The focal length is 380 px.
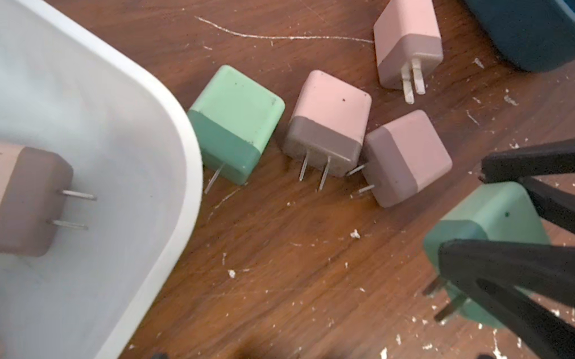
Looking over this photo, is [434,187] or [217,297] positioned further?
[434,187]

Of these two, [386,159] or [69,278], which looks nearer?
[69,278]

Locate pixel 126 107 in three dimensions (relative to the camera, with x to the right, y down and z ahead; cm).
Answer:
(-6.9, -3.0, 17.0)

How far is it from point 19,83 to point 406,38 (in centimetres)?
20.6

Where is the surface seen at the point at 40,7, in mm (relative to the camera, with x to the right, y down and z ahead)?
(-91, -61, 146)

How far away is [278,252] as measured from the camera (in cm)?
21.3

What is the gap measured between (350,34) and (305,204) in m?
0.117

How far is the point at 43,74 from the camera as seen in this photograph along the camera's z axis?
187 millimetres

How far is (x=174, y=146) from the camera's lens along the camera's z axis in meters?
0.156

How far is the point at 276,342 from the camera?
0.668 ft

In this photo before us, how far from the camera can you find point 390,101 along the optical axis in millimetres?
252

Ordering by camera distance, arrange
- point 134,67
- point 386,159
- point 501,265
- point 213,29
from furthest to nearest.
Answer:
1. point 213,29
2. point 386,159
3. point 134,67
4. point 501,265

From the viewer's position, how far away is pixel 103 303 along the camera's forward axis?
0.612 ft

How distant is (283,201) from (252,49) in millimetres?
91

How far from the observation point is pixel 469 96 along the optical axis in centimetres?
26.9

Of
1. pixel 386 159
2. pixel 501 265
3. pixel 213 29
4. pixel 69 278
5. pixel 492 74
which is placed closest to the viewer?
pixel 501 265

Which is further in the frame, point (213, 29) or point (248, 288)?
point (213, 29)

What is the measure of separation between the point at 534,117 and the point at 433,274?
15.1cm

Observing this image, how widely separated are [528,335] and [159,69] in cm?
21.0

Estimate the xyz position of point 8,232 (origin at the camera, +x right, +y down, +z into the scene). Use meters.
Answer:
(-0.110, 0.019, 0.164)

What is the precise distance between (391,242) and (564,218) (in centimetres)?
9.3

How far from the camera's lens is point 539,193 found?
0.536ft

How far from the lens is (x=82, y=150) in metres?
0.199
